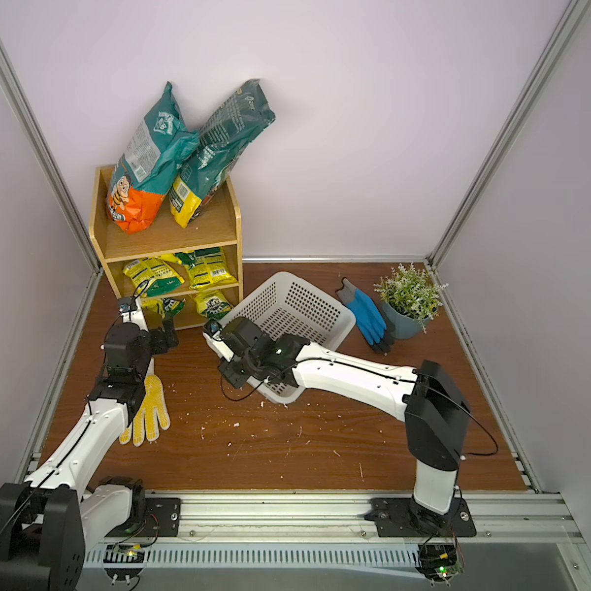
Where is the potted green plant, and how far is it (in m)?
(410, 299), 0.914 m
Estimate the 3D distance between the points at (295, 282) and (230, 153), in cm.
43.3
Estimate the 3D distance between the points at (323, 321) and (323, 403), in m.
0.232
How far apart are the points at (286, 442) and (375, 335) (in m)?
0.392
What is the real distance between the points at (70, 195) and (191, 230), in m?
0.475
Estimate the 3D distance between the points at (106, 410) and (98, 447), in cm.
6.8
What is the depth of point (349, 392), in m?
0.539
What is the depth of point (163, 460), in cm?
83.3
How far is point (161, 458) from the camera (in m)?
0.840
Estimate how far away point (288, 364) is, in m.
0.582
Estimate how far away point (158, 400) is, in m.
0.919
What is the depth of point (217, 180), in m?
0.775
